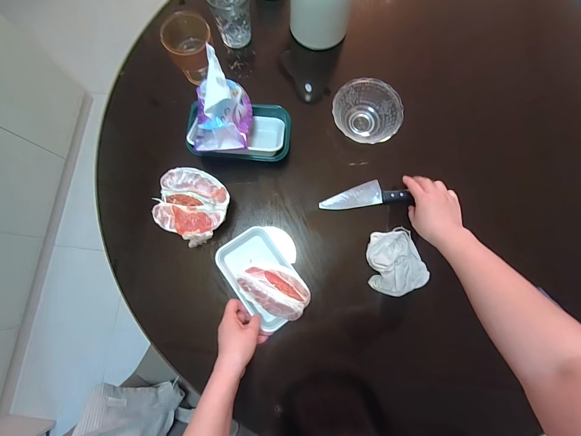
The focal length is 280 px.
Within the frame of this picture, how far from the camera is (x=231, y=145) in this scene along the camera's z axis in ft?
1.568

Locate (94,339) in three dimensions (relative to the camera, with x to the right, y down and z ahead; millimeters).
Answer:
(-996, 620, 1401)

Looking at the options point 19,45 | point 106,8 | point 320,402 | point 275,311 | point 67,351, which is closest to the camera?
point 275,311

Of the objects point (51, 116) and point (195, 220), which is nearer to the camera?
point (195, 220)

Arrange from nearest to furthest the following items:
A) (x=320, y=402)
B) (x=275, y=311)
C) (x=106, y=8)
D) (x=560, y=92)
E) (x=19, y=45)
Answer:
(x=275, y=311), (x=320, y=402), (x=560, y=92), (x=19, y=45), (x=106, y=8)

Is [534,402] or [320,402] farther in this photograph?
[320,402]

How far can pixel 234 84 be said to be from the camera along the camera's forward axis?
19.38 inches

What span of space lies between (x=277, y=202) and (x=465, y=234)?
1.077 feet

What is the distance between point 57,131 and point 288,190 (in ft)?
4.327

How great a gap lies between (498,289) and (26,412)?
1.761m

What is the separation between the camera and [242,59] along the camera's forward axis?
687mm

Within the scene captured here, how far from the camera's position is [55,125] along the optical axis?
1.257 m

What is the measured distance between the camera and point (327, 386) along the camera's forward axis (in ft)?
1.780

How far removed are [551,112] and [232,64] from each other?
77.8 cm

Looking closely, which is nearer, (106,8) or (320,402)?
(320,402)

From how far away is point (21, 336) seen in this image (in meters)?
1.194

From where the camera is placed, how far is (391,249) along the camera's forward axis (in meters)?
0.521

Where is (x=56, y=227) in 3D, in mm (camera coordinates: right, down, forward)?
(-1116, 45, 1312)

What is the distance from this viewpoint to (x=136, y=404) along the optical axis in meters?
0.640

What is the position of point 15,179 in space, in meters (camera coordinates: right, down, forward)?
(-1.199, -0.169, 1.200)

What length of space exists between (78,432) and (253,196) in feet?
1.892

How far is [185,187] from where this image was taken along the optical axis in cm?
49.9

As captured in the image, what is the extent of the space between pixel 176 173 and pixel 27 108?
3.781 ft
